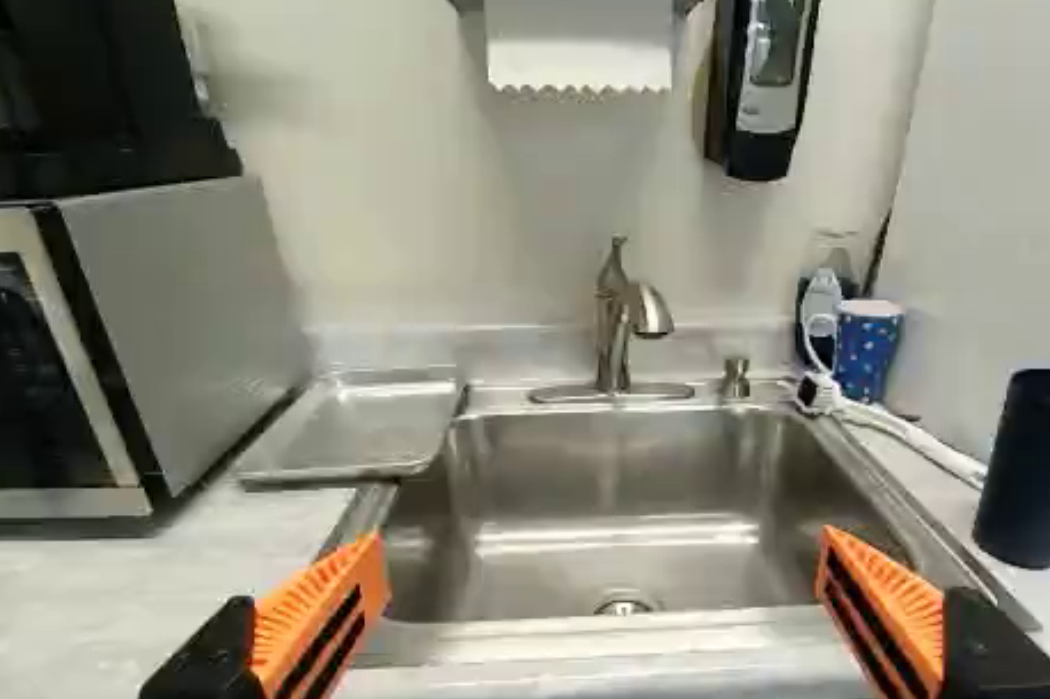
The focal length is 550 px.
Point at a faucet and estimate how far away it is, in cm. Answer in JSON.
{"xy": [633, 317], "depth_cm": 61.5}
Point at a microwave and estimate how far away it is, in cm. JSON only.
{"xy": [74, 351], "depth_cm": 47.1}
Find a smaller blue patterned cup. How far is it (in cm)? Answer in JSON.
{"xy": [867, 338], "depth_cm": 76.8}
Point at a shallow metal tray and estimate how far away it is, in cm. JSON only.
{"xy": [363, 425], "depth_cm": 75.0}
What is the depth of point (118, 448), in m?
0.514
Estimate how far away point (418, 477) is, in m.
0.686
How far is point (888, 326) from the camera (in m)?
0.759
